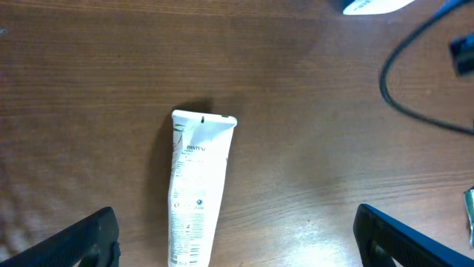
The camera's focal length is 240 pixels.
How close are the fingertips to the white tube at (203, 130), distance-wise in metres? Tell me briefly. -> My estimate: 0.181 m.
